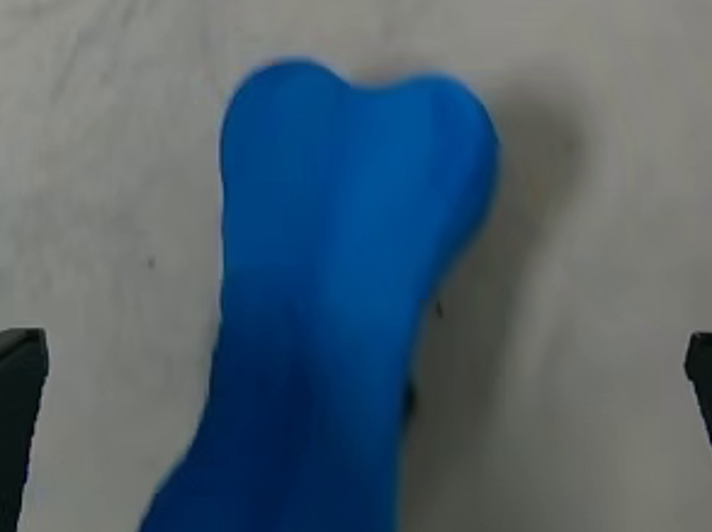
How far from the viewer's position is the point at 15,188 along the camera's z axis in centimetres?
14.1

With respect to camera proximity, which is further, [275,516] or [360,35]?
[360,35]

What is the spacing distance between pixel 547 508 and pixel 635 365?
0.020 m

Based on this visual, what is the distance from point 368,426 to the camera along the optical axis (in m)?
0.104

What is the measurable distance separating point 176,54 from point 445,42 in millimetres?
40

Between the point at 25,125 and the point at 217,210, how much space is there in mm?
35

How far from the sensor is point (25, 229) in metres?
0.139

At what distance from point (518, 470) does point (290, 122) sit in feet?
0.164

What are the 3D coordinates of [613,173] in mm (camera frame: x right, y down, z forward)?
(32, -12, 125)

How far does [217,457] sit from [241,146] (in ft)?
0.129

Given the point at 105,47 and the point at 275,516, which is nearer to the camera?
the point at 275,516

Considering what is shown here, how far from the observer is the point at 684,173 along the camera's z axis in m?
0.124

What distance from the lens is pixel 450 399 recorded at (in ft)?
0.390

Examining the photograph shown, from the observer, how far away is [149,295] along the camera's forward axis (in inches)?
5.28

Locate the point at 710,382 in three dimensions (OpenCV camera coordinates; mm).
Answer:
(35, 12, 99)

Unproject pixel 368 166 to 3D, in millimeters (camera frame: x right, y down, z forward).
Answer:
(1, -12, 115)

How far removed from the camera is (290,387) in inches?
4.28

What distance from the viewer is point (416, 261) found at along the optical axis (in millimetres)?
109

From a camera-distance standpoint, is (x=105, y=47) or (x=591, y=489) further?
(x=105, y=47)

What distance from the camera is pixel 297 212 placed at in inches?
4.55
